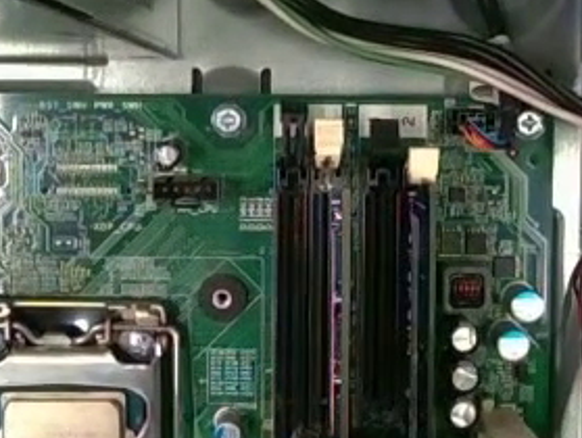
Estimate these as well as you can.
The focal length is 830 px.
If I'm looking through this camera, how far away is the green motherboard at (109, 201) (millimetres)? 202
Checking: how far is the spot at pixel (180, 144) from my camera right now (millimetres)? 200
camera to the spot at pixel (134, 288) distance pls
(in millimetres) 205
